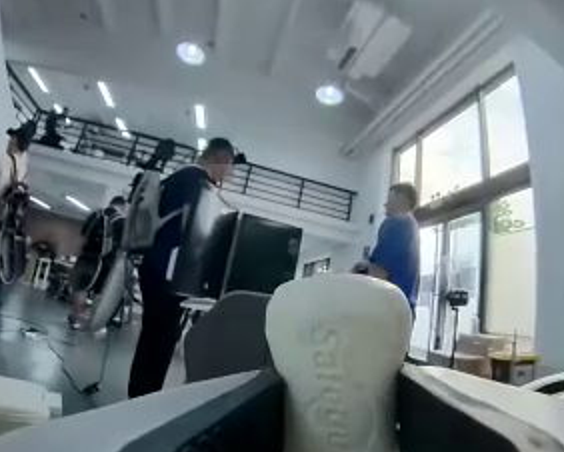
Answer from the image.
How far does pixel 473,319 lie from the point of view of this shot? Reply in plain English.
The depth of pixel 473,319 is 3.04 metres.

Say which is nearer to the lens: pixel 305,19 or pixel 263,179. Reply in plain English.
The nearer to the camera, of pixel 305,19 and pixel 263,179, is pixel 305,19.

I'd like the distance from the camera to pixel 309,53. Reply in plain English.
The camera sees pixel 309,53 at a depth of 5.71 metres.

